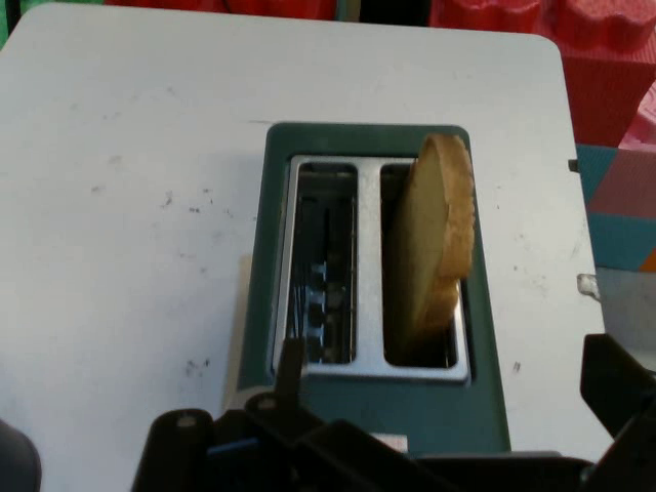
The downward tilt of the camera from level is 55 degrees.
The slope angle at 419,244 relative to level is 81 degrees.
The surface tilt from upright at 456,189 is 86 degrees.
